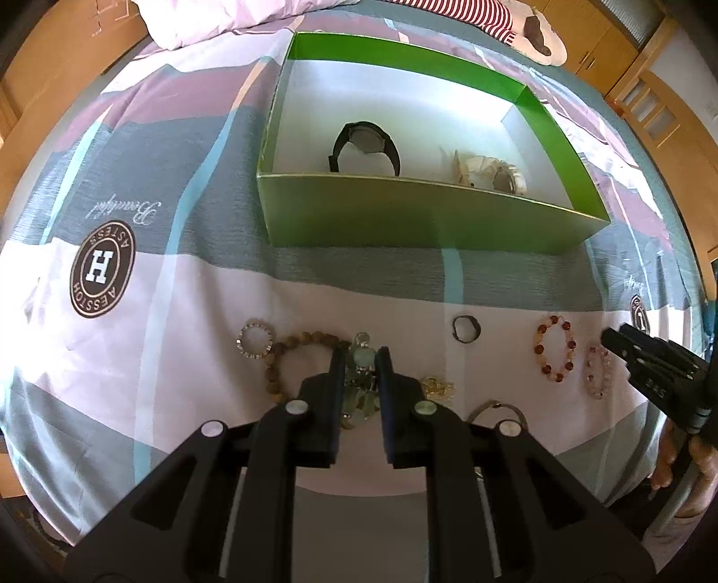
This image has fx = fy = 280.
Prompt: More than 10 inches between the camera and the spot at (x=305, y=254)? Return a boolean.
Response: False

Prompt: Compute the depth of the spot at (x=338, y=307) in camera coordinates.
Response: About 6.8 inches.

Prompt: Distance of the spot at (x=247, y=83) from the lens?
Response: About 8.8 inches.

